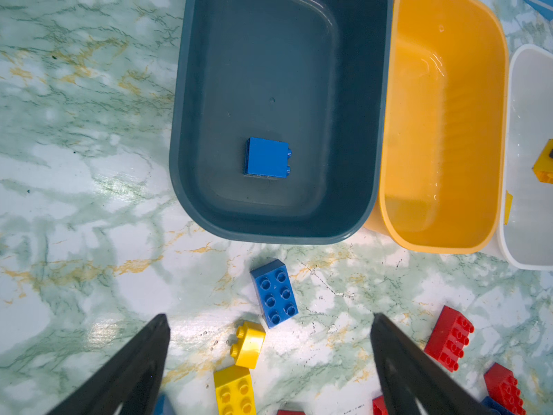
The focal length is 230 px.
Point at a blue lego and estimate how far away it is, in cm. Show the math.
Position in the image: (276, 297)
Edge pixels: (259, 298), (291, 288)
Apparent span = sqrt((291 - 259)**2 + (298 - 288)**2) = 34 px
True span ~ 3.1 cm
Distance from the camera = focal length * true span / apparent span = 230 * 3.1 / 34 = 21.0 cm
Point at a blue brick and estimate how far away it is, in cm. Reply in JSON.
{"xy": [493, 402], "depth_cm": 32.9}
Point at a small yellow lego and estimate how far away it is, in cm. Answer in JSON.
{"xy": [251, 333], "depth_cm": 21.5}
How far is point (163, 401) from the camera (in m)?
0.20
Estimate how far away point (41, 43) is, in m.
0.18
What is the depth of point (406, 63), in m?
0.29
